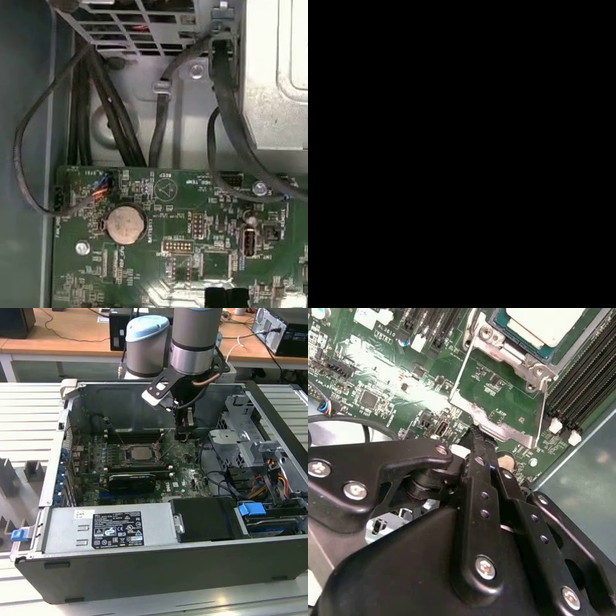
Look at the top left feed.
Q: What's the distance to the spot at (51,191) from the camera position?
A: Seen from the camera, the spot at (51,191) lies at a depth of 21.9 centimeters.
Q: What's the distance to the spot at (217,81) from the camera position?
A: Seen from the camera, the spot at (217,81) lies at a depth of 14.7 centimeters.
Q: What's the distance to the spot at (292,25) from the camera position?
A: Seen from the camera, the spot at (292,25) lies at a depth of 13.0 centimeters.
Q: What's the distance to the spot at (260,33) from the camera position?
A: Seen from the camera, the spot at (260,33) lies at a depth of 13.1 centimeters.
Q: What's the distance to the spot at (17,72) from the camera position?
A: Seen from the camera, the spot at (17,72) lies at a depth of 18.5 centimeters.
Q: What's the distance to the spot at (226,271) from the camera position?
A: Seen from the camera, the spot at (226,271) lies at a depth of 21.1 centimeters.
